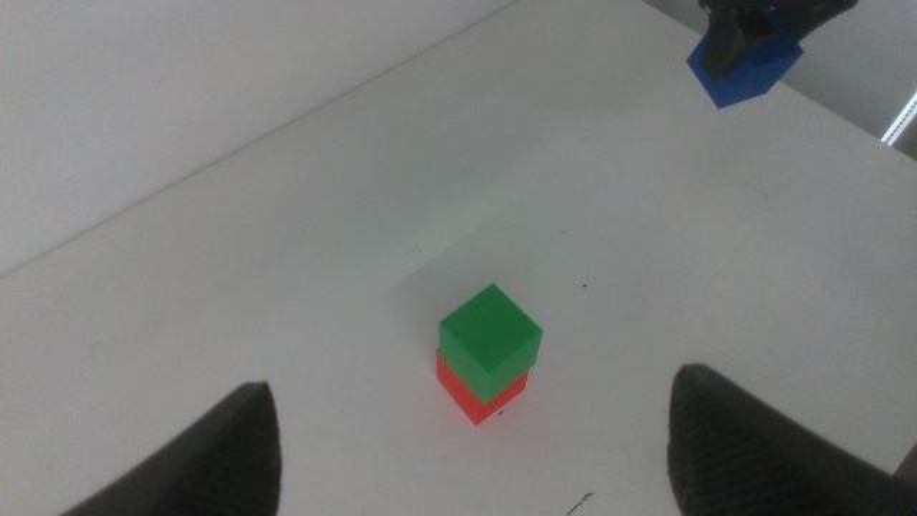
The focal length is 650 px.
Identify whether the green cube is left or right of the gripper in the image.
right
Robot, how far forward along the approach axis is the green cube from your fingertips?
28.3 cm
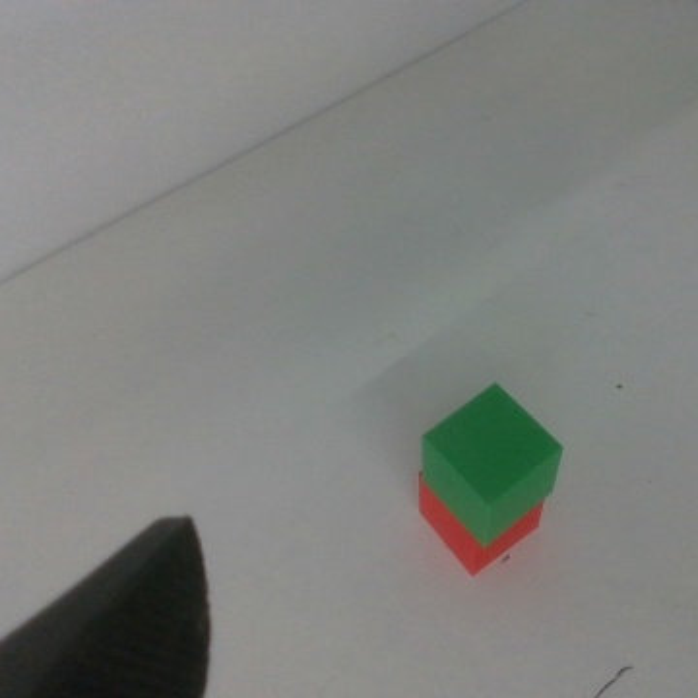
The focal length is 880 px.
Identify whether the green cube is left or right of the gripper in the image.
right
Robot, how far forward along the approach axis is the green cube from your fingertips?
27.7 cm
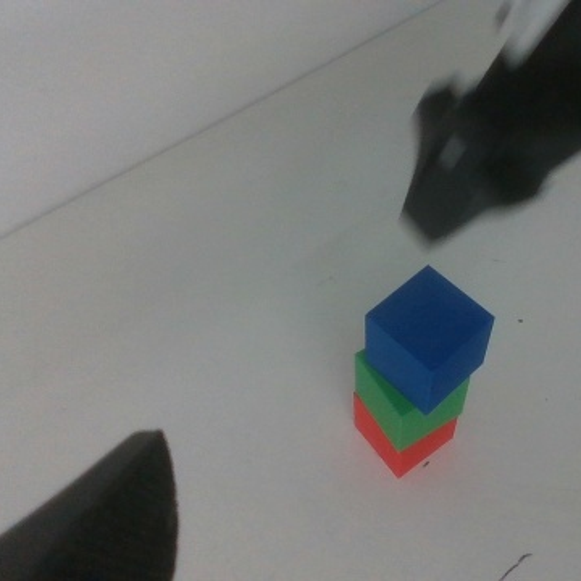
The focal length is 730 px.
Identify whether the blue cube at pixel (426, 325) is left or right of the gripper in the image.
right
Robot, how far forward along the approach axis is the green cube at pixel (404, 425) from your fingertips?
26.5 cm
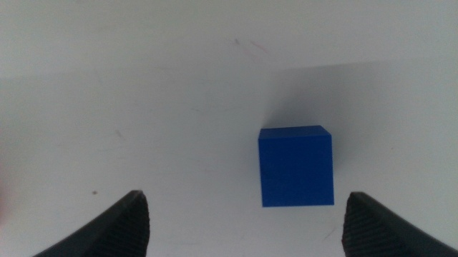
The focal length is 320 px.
Identify whether the blue cube is left or right of the gripper in the image.
right
Robot, how far forward along the approach axis is the blue cube from your fingertips?
9.8 cm
